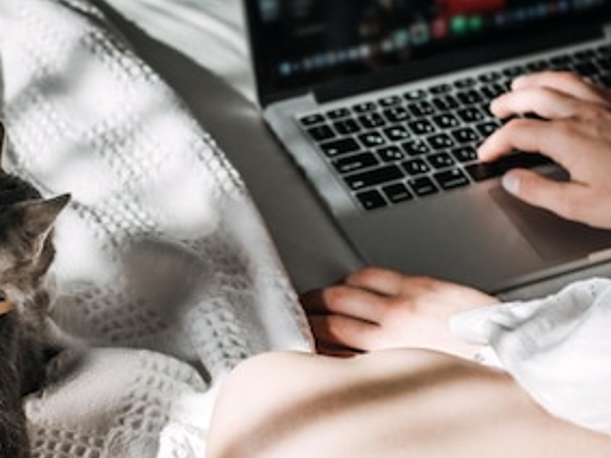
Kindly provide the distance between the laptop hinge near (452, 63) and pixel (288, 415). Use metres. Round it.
0.5 m.
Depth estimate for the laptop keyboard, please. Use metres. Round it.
1.6 m.
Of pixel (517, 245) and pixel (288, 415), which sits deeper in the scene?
Pixel (517, 245).
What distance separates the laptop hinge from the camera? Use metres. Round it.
1.6 m.
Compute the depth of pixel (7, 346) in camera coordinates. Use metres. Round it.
1.4 m.
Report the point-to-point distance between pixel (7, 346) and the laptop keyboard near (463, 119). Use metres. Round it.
0.4 m.
